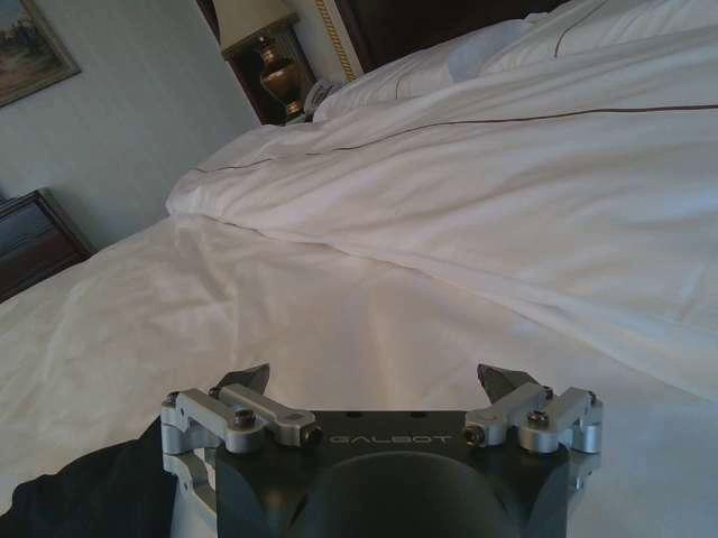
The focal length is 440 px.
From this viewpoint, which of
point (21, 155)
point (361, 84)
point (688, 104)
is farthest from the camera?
point (21, 155)

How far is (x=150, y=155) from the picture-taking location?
317.2 cm

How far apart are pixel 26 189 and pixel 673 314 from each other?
3.549 metres

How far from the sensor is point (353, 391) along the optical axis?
0.326 m

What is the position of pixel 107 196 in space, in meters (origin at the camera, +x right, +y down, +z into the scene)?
(-1.745, -0.542, 3.092)

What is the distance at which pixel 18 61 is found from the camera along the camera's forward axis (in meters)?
2.712

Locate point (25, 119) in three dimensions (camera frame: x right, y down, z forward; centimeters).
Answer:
(-209.9, -98.5, 278.5)

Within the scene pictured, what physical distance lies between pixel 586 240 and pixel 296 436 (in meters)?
0.234

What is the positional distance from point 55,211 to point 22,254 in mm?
309

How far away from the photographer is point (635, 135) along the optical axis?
0.322 meters

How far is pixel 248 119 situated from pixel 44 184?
148.4 centimetres

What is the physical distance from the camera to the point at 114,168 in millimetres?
3081

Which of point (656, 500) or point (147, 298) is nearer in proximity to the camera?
point (656, 500)

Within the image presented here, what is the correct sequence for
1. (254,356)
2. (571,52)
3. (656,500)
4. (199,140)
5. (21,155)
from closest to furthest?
(656,500) < (254,356) < (571,52) < (21,155) < (199,140)

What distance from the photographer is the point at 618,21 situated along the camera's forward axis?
2.332 feet

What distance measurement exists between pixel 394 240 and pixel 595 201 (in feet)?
0.593

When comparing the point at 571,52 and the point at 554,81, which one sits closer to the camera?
the point at 554,81

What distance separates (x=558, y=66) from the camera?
0.509 metres

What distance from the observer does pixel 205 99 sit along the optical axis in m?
3.278

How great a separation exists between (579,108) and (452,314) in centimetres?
22.2

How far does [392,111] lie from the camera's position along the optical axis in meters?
0.684

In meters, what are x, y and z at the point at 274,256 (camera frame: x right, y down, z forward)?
(-0.114, -0.024, 0.634)
